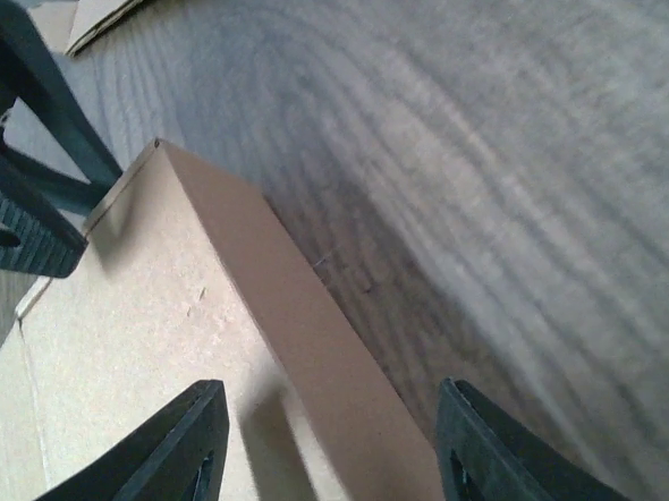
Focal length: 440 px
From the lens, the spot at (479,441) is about 2.9in away.
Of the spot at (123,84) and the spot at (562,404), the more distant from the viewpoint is the spot at (123,84).
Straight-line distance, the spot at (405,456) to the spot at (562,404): 1.7in.
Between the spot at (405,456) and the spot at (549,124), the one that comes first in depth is the spot at (405,456).
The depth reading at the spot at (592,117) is 5.1in.
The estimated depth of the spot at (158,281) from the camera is 5.0in.
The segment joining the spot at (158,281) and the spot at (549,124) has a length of 4.9in.
